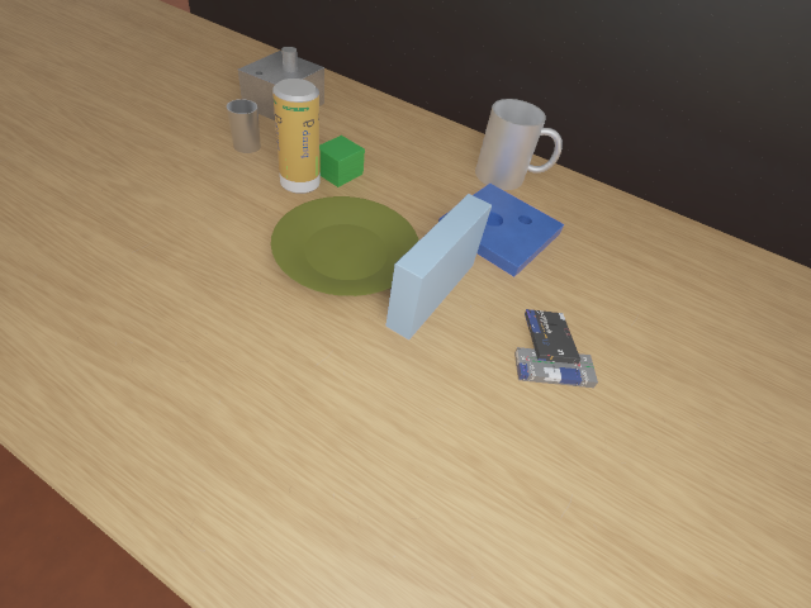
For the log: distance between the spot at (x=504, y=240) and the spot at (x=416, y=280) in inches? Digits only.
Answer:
8.3
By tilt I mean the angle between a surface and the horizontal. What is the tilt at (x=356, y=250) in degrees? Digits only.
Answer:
0
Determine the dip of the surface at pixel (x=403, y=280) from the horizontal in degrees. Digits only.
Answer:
90
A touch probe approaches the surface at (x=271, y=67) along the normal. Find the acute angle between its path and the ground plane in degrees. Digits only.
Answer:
90
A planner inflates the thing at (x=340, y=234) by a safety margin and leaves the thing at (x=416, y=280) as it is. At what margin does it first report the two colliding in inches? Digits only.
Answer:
0.6
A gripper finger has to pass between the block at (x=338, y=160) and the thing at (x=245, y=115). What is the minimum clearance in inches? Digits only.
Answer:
3.8
